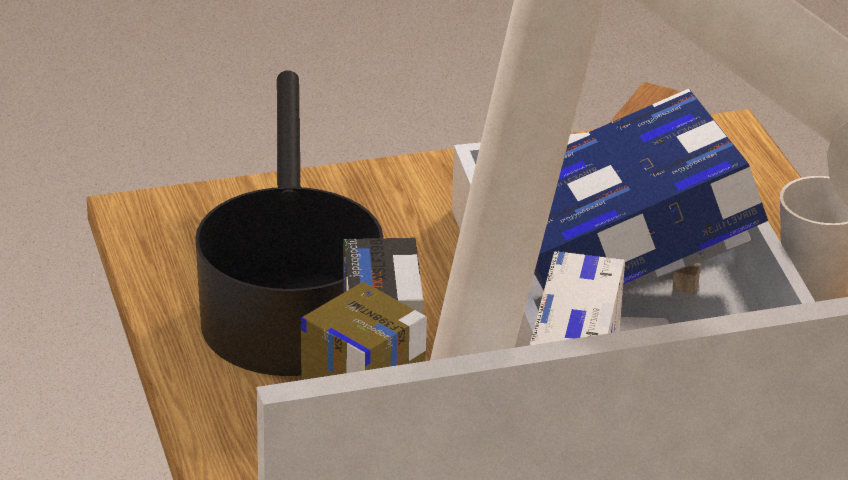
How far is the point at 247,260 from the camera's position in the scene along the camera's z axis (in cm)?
244.2

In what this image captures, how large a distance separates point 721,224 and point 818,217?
0.633ft

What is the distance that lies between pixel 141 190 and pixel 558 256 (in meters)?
0.615

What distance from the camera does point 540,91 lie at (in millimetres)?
1707

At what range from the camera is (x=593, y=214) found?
2.289 metres

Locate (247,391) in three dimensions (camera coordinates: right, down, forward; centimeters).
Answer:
(-15.7, 13.5, 231.0)

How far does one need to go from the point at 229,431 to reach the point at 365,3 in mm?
2463

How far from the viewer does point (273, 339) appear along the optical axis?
7.570ft

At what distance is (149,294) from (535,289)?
36.3 cm

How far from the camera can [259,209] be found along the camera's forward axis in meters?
2.419

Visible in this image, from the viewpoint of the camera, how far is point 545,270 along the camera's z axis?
2272 millimetres

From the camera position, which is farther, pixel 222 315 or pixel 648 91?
pixel 648 91

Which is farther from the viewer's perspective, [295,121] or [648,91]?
[648,91]

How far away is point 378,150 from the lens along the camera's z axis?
423.6cm

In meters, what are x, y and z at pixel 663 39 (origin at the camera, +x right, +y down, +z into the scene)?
(0.422, -0.353, 4.568)

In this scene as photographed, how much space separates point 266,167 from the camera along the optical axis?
4185 mm

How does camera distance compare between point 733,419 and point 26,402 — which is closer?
point 733,419

